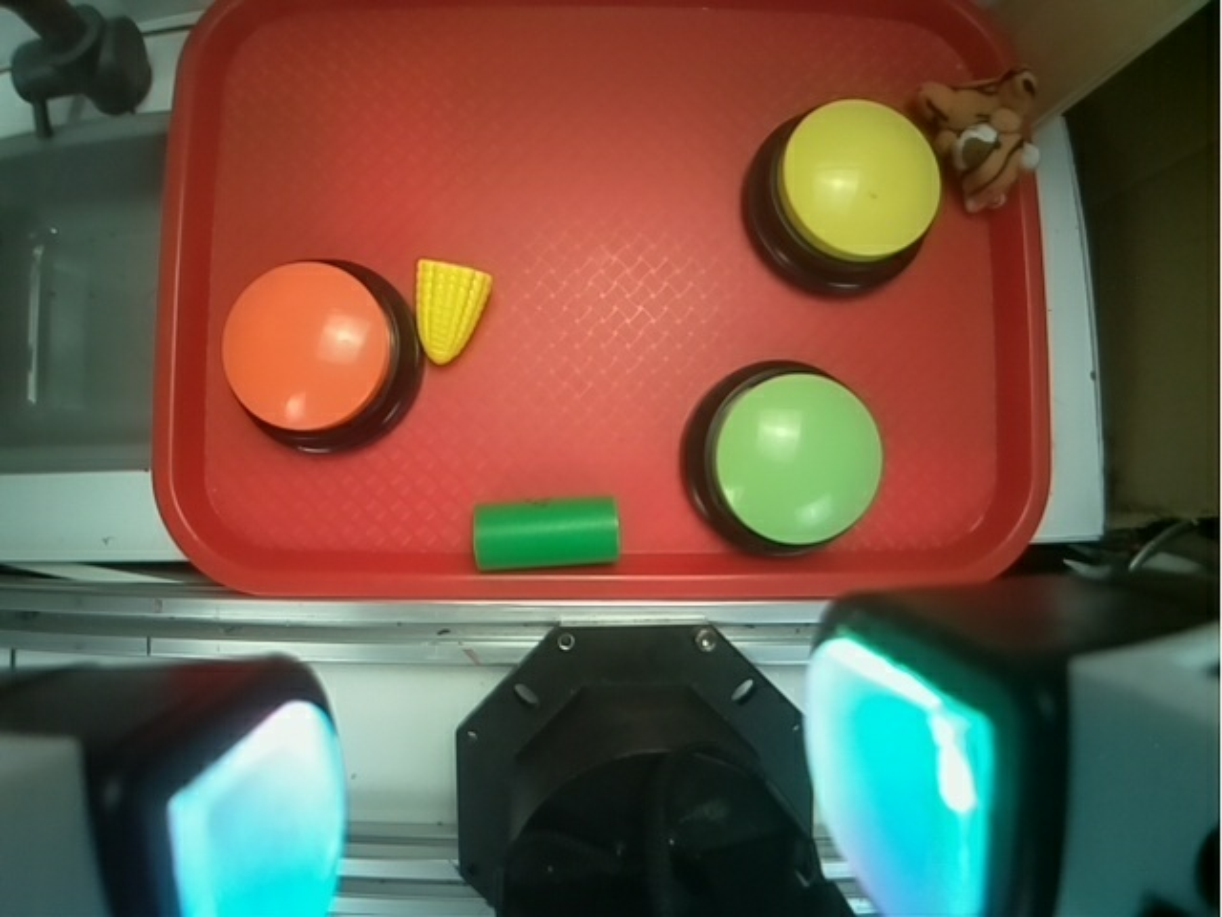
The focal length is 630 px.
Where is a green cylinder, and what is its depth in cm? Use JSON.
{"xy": [547, 535], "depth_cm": 27.2}
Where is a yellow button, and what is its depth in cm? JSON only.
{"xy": [862, 182], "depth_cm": 26.3}
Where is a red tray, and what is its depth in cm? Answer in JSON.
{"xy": [573, 117], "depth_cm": 30.5}
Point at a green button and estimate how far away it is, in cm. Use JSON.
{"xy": [793, 453], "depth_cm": 26.6}
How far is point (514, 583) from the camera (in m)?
0.29
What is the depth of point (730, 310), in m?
0.30
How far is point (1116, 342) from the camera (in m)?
0.30
